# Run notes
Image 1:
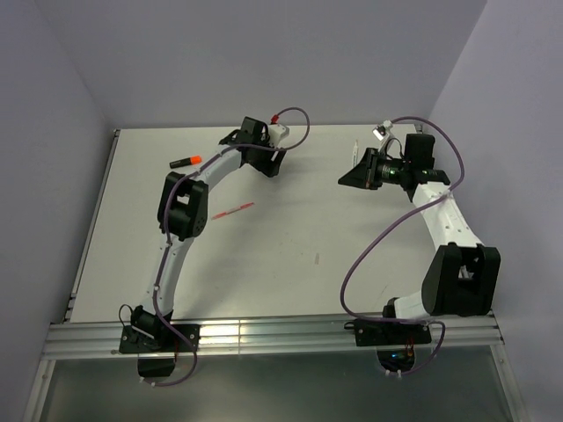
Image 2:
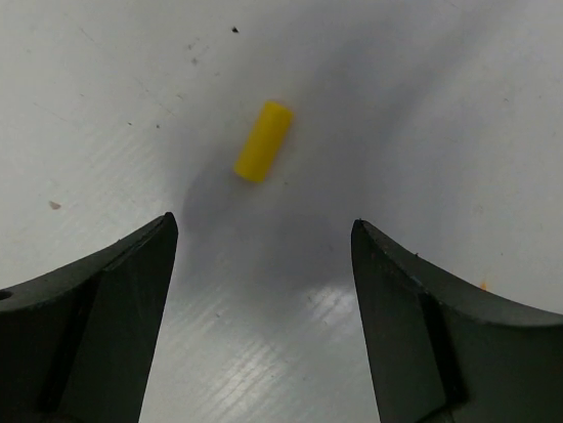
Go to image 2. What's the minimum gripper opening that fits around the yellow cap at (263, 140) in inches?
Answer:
0.5 inches
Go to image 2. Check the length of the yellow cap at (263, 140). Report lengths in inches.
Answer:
1.3 inches
